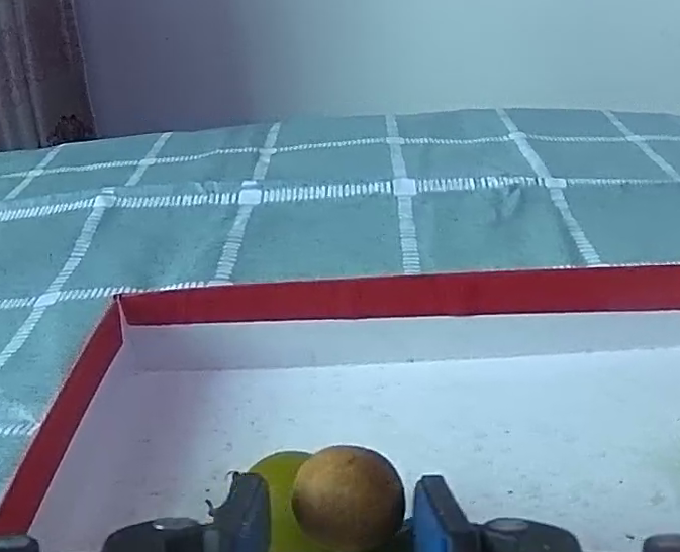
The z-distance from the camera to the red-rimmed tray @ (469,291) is 11.0 inches.
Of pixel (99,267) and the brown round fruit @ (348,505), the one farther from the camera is pixel (99,267).
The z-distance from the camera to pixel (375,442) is 9.7 inches.
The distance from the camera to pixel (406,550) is 6.4 inches.
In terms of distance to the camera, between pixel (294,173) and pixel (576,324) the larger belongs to pixel (294,173).
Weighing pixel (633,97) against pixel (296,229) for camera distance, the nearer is pixel (296,229).
